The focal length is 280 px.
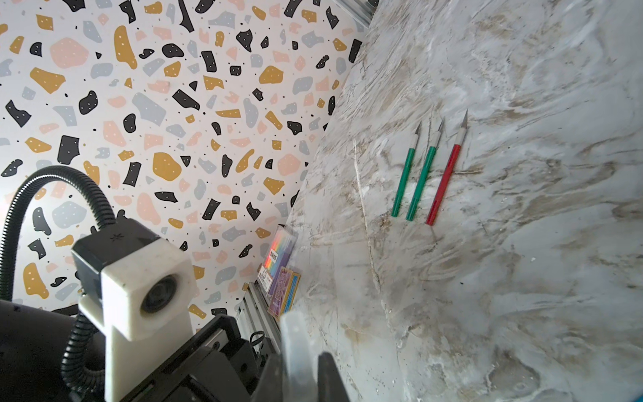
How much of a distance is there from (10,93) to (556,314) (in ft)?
2.830

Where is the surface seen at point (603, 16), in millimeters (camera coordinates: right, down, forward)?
(248, -152, 273)

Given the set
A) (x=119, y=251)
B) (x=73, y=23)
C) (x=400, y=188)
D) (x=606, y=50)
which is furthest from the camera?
(x=73, y=23)

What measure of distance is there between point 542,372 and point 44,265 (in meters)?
0.828

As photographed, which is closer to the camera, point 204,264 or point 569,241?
point 569,241

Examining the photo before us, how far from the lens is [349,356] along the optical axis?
36.9cm

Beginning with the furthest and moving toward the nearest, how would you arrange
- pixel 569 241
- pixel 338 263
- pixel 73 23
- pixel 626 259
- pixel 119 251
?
pixel 73 23, pixel 338 263, pixel 569 241, pixel 626 259, pixel 119 251

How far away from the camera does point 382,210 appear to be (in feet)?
1.380

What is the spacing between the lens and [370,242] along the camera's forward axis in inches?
16.39

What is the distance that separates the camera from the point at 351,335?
38.0 centimetres

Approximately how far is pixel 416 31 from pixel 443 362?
48.9cm

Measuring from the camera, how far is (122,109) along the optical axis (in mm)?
580

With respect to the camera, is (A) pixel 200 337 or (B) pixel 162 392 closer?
(B) pixel 162 392

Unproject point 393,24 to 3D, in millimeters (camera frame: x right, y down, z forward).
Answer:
(144, -335, 596)

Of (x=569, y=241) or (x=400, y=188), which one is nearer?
(x=569, y=241)

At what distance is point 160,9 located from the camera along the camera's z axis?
1.903ft

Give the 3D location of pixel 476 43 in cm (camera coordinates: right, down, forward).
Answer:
(19.9, -18.9, 38.7)

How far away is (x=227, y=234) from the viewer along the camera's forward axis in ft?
2.334

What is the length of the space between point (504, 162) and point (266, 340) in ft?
1.571

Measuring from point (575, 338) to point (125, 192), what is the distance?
741 mm

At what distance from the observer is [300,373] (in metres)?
0.077

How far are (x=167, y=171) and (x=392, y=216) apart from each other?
1.702 feet

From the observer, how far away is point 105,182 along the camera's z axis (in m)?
0.586
